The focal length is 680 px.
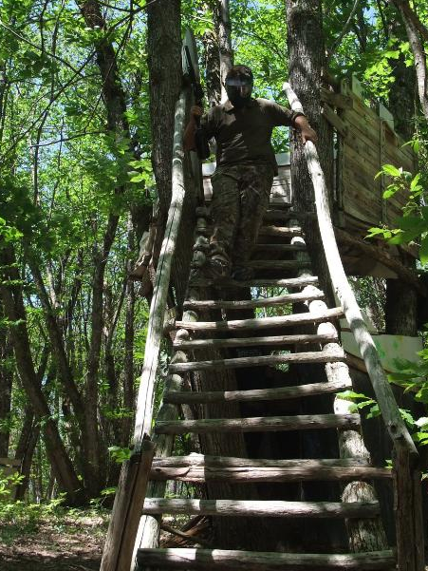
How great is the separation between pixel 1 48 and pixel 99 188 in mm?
2548

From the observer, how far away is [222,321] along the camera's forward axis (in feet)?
17.5

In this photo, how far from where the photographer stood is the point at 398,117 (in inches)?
487

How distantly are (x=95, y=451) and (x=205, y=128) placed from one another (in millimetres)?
7278

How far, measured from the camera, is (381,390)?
3.60 m

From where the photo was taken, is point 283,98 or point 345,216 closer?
point 345,216

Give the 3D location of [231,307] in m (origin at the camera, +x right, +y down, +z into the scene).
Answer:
(0.14, 0.17, 5.50)

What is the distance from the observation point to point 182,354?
5.23m

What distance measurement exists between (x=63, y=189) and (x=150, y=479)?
1601cm

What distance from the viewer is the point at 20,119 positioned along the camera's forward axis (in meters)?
16.1

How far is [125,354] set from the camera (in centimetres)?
1786

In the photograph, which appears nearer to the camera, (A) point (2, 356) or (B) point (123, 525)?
(B) point (123, 525)

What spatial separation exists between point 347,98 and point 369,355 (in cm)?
457

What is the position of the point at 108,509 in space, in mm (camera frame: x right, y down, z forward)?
(-1724, 3683, 11462)

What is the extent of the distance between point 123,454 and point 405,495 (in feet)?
6.73

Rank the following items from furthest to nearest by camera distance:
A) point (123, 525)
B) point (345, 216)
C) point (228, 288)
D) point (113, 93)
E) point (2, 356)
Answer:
1. point (2, 356)
2. point (113, 93)
3. point (345, 216)
4. point (228, 288)
5. point (123, 525)

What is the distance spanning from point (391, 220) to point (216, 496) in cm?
415

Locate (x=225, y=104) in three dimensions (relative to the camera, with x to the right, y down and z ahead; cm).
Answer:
(12, -184, 680)

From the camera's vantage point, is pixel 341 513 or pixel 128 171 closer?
pixel 341 513

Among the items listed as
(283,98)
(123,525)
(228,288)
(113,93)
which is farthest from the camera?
(283,98)

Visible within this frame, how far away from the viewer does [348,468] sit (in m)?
3.68

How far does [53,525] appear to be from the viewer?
29.1 ft

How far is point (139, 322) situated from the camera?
24961mm
